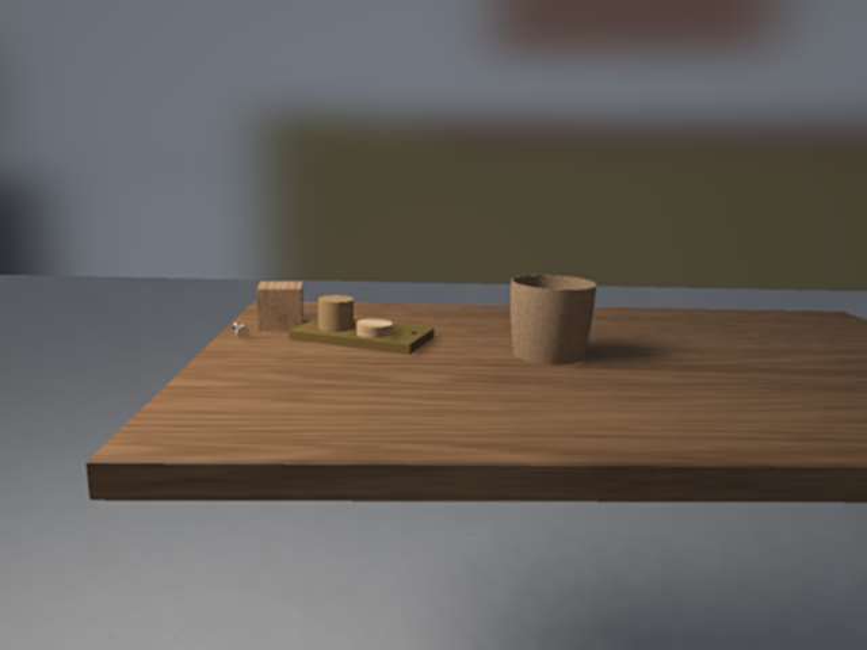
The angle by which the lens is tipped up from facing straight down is 76 deg.
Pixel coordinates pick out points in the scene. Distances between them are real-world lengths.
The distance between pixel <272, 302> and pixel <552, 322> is 32 cm.
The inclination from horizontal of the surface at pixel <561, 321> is 86 deg.
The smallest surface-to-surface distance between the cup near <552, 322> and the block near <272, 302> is 24 cm.
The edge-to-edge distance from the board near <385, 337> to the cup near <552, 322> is 9 cm.
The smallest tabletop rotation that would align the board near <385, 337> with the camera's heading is 71 deg.
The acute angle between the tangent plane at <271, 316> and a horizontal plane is 90 deg.
